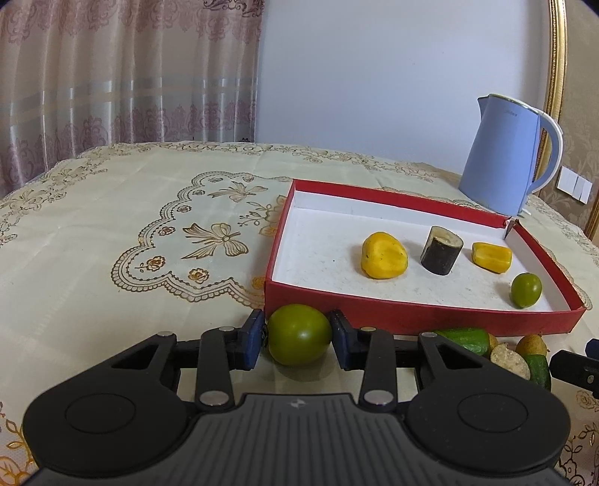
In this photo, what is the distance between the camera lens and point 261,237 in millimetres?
273

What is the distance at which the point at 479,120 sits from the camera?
2.934ft

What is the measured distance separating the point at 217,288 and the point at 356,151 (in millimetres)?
1137

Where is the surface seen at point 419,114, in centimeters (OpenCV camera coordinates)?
(51.4, -56.6, 100.8)

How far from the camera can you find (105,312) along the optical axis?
0.541 ft

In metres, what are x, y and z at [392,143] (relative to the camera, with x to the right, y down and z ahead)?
(0.412, -0.458, 1.118)

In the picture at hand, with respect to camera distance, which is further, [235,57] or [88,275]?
[235,57]

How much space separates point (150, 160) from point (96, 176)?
111mm

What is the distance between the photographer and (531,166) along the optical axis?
0.400 m

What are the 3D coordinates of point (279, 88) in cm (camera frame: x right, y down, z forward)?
(-8.4, -75.0, 116.3)

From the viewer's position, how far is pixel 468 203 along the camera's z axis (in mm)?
440

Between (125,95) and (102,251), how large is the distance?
795 mm

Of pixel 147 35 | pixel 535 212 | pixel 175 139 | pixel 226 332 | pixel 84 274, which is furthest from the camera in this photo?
pixel 175 139

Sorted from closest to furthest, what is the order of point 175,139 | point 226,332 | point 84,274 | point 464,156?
point 226,332
point 84,274
point 175,139
point 464,156

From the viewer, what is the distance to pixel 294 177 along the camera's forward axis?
43.9cm

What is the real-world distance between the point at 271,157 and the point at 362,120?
78.9 cm

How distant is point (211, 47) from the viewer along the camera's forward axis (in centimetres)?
91.1

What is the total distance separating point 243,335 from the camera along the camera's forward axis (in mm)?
105

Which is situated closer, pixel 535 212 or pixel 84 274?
pixel 84 274

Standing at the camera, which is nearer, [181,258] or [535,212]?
[181,258]

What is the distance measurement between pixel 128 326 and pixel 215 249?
109 millimetres

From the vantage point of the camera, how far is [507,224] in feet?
1.054

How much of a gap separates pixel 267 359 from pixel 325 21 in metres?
1.320
